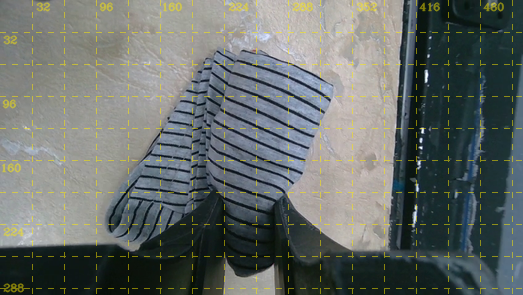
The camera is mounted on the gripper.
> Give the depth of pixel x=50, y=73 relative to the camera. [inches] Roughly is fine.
In this image, the depth of pixel x=50, y=73 is roughly 5 inches.
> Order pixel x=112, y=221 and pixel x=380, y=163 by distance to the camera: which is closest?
Of pixel x=112, y=221 and pixel x=380, y=163, the shallower in depth is pixel x=112, y=221.
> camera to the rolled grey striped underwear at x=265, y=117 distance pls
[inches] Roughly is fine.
The range from the camera to the rolled grey striped underwear at x=265, y=117 is 5 inches.
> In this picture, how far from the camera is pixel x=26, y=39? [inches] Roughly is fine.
The estimated depth of pixel x=26, y=39 from the camera is 5 inches.
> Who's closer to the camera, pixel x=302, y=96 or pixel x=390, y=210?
Between pixel x=302, y=96 and pixel x=390, y=210, the one closer to the camera is pixel x=302, y=96.
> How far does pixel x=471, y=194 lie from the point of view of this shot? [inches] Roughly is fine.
The range from the camera to pixel x=471, y=194 is 9 inches.
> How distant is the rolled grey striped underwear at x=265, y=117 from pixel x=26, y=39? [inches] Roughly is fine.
Pixel x=26, y=39 and the rolled grey striped underwear at x=265, y=117 sit about 5 inches from each other.
